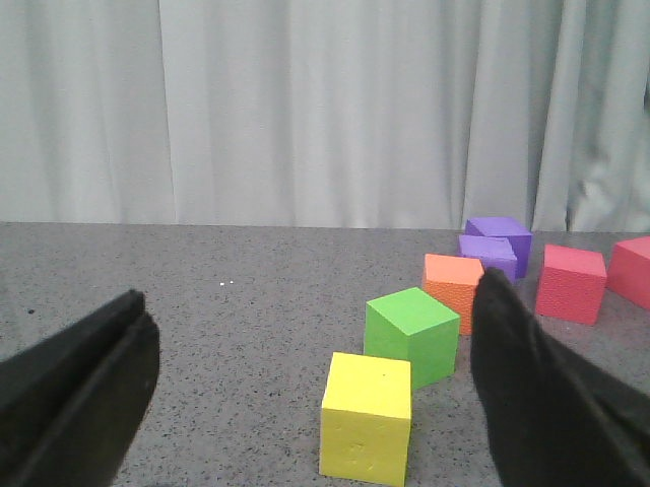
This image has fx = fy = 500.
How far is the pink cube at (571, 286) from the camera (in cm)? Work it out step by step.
Physical size ≈ 8.1 cm
Opposite edges: (566, 319), (577, 249)
Apparent size = √((577 − 566)² + (319 − 249)²) = 71 px
Depth = focal length × physical size ÷ apparent size = 500 × 8.1 ÷ 71 = 57.0 cm
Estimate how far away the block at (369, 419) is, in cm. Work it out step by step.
Physical size ≈ 6.0 cm
Opposite edges: (321, 414), (410, 424)
Apparent size = √((410 − 321)² + (424 − 414)²) = 90 px
Depth = focal length × physical size ÷ apparent size = 500 × 6.0 ÷ 90 = 33.3 cm
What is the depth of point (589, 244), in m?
0.742
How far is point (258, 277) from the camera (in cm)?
62.5
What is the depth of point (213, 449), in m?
0.377
